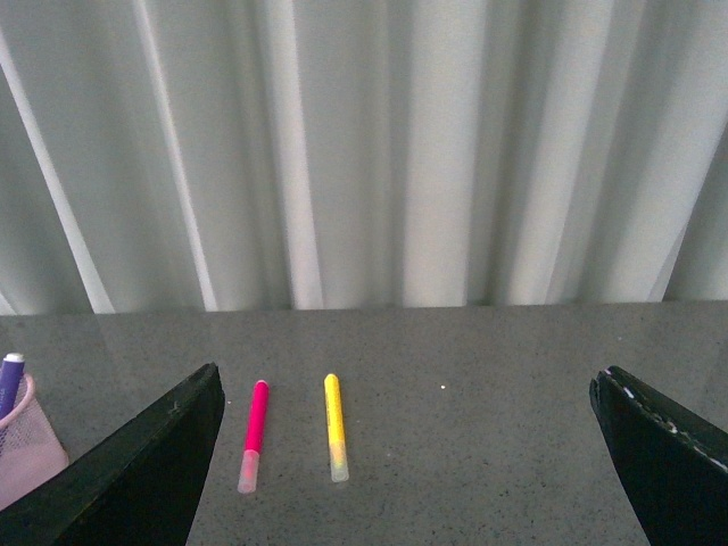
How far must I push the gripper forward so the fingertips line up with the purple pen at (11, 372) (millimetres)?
199 millimeters along the approach axis.
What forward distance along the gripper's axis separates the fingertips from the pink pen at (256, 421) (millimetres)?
That'd be 250 millimeters.
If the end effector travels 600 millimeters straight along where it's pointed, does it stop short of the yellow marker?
No
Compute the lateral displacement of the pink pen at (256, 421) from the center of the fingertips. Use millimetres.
Looks like 119 millimeters to the left.
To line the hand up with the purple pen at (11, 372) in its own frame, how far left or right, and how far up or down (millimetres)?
It's 293 millimeters to the left and 178 millimeters down.
